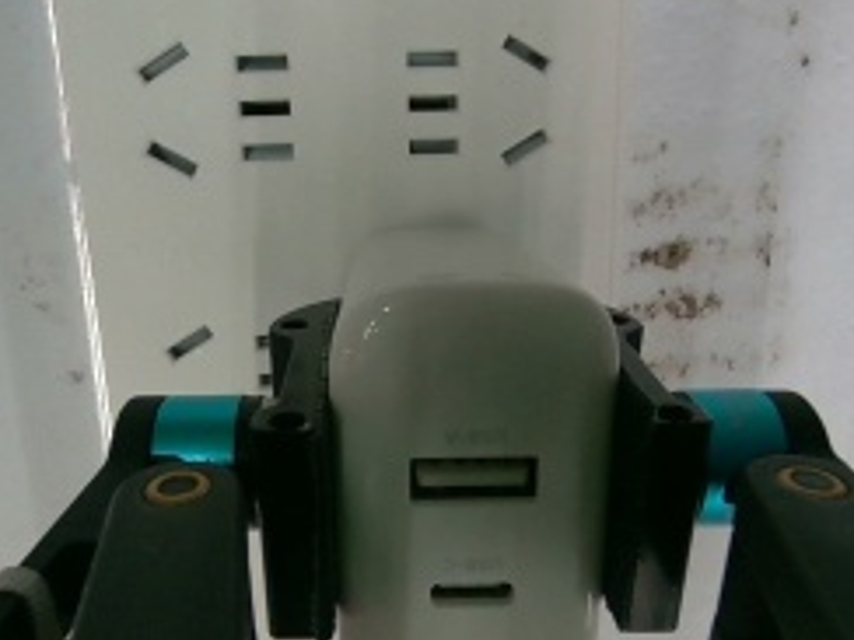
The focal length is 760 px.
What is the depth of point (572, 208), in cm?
12.1
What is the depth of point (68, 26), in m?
0.108
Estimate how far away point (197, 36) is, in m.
0.110
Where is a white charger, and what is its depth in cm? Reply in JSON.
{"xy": [474, 344], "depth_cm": 7.6}
